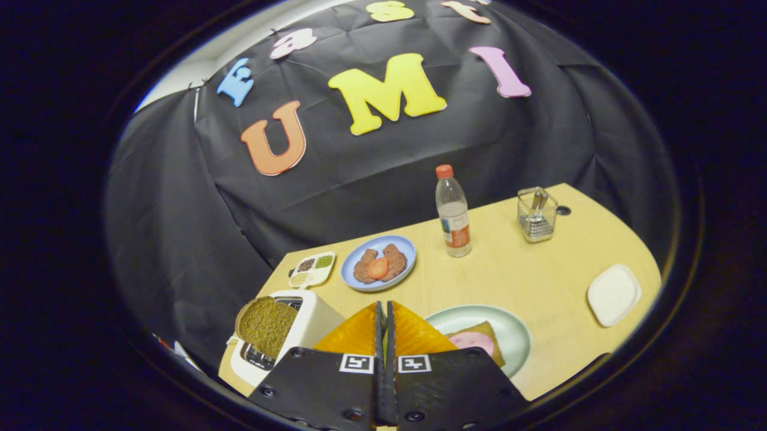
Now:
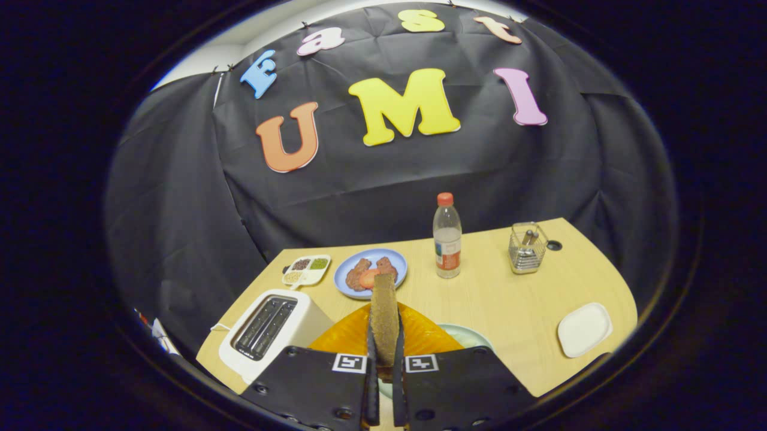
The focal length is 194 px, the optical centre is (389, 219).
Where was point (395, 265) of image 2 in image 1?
[403, 251]
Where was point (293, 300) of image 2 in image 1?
[299, 300]
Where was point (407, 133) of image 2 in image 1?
[394, 117]
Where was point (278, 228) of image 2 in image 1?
[278, 233]
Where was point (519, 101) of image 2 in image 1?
[500, 75]
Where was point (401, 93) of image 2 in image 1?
[382, 80]
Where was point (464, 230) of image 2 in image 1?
[468, 204]
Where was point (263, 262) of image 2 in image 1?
[269, 269]
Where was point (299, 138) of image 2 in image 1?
[286, 138]
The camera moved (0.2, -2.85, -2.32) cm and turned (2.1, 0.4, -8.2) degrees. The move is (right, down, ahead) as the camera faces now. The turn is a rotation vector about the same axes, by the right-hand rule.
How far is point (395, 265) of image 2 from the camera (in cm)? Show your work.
In image 1: (403, 251)
Lens distortion: too large to triangulate
Estimated depth ≈ 53.2 cm
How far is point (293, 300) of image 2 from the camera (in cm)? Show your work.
In image 1: (299, 300)
Lens distortion: too large to triangulate
Estimated depth ≈ 25.5 cm
